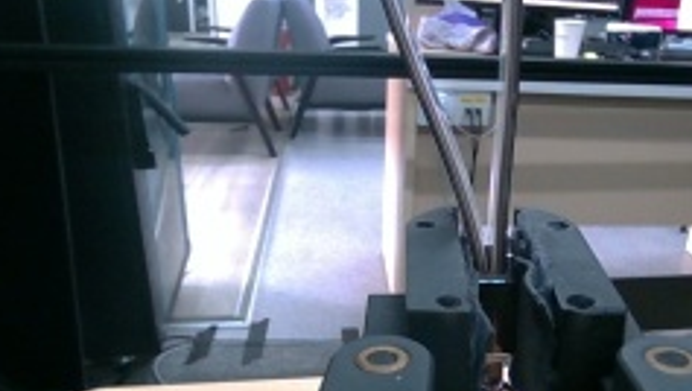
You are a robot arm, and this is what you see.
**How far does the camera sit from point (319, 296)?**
Close to 1.90 meters.

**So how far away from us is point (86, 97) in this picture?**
1.24 meters or so.

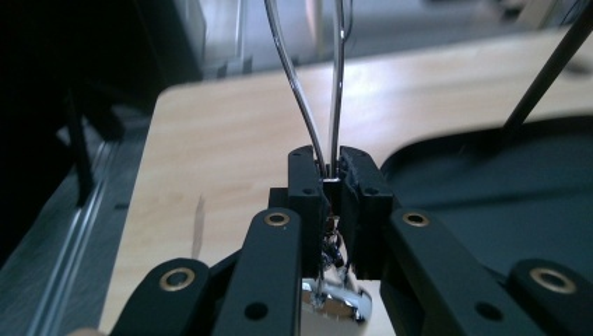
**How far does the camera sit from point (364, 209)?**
Close to 0.08 meters.

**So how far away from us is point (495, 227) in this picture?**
0.26 meters or so.

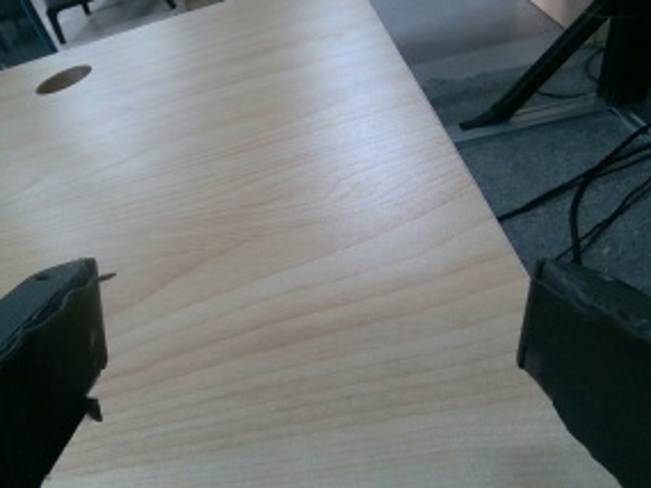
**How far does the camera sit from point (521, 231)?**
Close to 1.19 meters.

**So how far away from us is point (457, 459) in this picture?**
0.12 meters or so.

